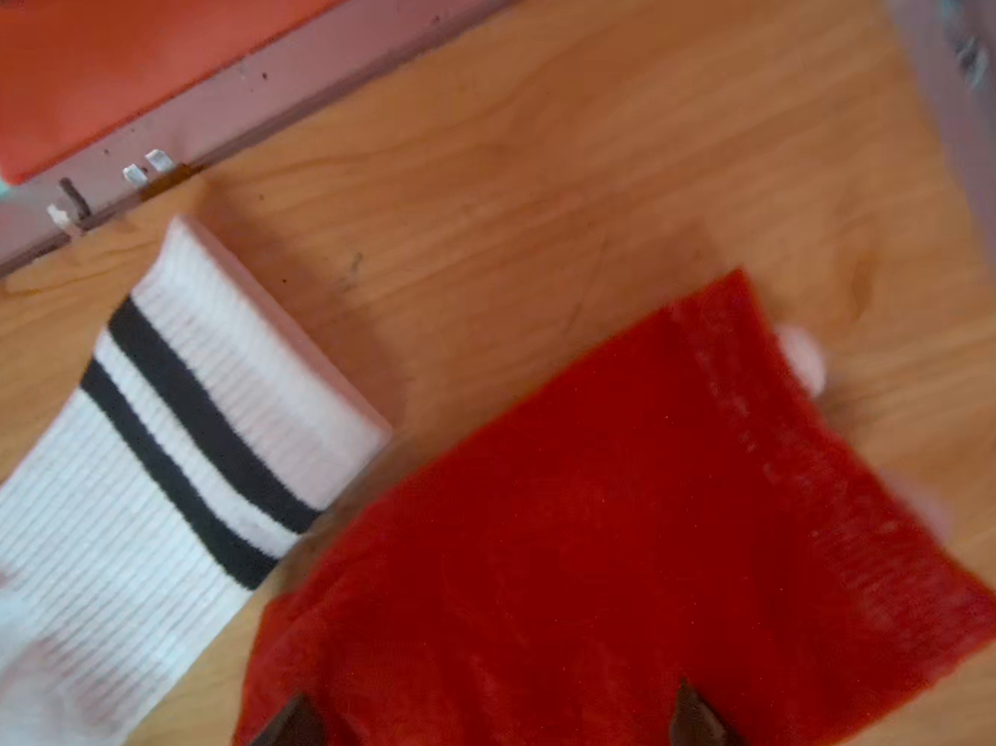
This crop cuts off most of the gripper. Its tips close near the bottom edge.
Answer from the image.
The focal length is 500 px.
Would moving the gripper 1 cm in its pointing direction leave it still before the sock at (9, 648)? Yep
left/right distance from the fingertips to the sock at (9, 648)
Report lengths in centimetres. 12.6 cm to the left
